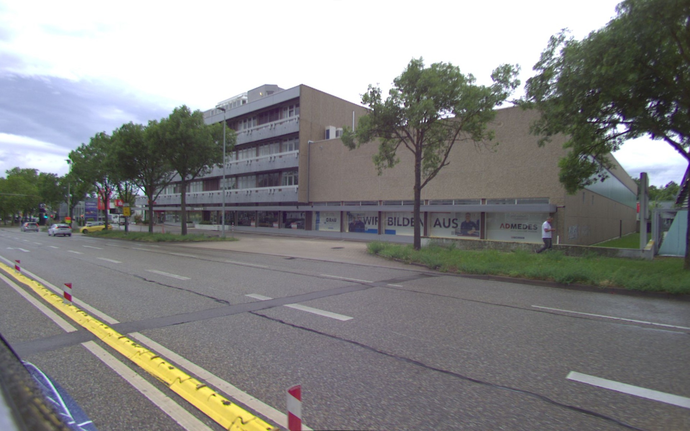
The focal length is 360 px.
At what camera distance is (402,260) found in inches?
552

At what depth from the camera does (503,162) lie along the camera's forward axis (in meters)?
26.5

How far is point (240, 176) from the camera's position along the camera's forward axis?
166ft

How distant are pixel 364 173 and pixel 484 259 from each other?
23.6m

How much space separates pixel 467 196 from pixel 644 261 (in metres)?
17.8

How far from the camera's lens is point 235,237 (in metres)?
32.6

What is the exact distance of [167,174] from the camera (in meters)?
36.6

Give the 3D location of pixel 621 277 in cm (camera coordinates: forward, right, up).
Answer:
(878, 691, -149)

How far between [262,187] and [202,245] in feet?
76.2

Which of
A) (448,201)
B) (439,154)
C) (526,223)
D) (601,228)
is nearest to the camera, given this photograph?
(439,154)

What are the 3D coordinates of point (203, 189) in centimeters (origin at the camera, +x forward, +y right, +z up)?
(5756, -2178, 395)

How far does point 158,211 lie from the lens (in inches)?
2568

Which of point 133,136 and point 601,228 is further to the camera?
point 601,228

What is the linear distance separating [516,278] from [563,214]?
1707 cm

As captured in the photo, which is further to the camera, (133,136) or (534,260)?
(133,136)

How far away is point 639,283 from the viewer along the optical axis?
333 inches

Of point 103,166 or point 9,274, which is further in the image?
point 103,166

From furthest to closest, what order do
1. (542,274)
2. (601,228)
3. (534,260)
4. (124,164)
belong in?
(601,228) → (124,164) → (534,260) → (542,274)

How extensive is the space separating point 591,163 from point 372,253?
370 inches

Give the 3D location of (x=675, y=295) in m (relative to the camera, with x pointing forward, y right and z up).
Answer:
(7.87, 7.37, -1.72)

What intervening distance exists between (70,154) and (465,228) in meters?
44.2

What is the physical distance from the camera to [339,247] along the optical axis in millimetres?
21260

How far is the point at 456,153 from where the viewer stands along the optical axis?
94.8ft
